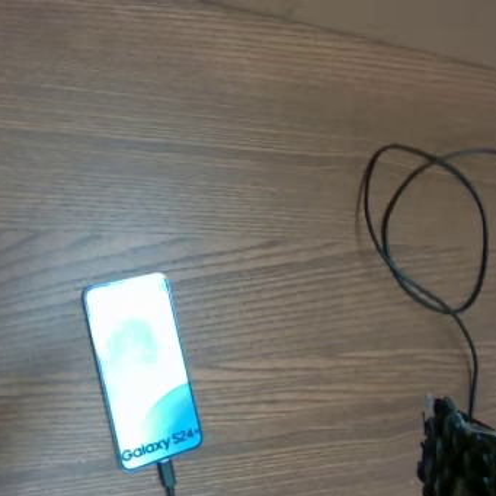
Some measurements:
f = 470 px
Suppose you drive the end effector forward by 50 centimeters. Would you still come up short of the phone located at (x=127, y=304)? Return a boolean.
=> false
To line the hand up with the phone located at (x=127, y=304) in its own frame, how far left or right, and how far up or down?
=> Go 6.8 centimeters left and 14.2 centimeters down.
